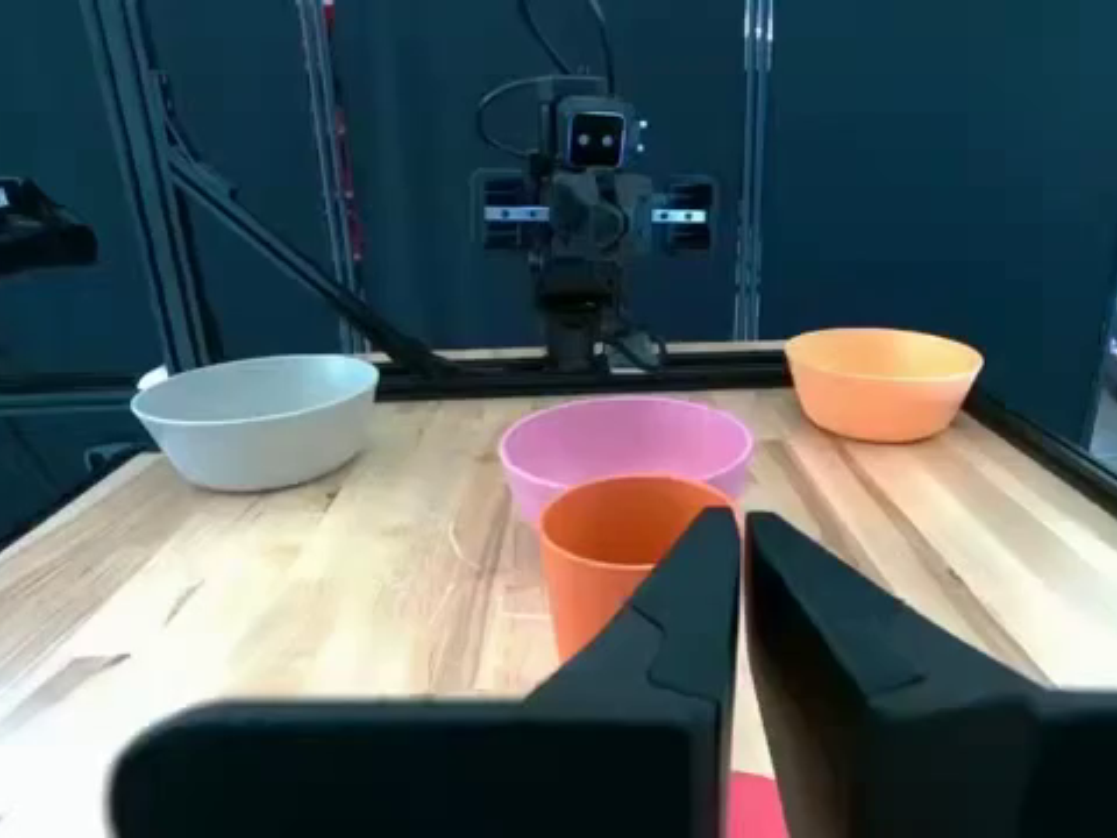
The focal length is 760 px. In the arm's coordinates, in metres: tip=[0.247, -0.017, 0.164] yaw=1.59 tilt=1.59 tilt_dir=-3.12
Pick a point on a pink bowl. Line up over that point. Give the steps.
Pink bowl: pixel (636, 434)
Spot straight below the gripper: below the image
Error right in the image: about -0.034 m
Error up in the image: about 0.395 m
Image right, in the arm's axes = (cos(yaw), sin(yaw)) = (cos(1.59), sin(1.59)) = (-0.019, 1.000)
Image up, in the arm's axes = (-sin(yaw), cos(yaw)) = (-1.000, -0.019)
Move = error right * image right + error up * image up = -0.034 * (-0.019, 1.000) + 0.395 * (-1.000, -0.019) = (-0.394, -0.042) m
Goal = tip + move = (0.247, -0.017) + (-0.394, -0.042) = (-0.147, -0.059) m
Length of the move = sqrt((-0.394)^2 + (-0.042)^2) = 0.396 m
Lined up already (within 0.02 m)? 0.396 >= 0.02, so no
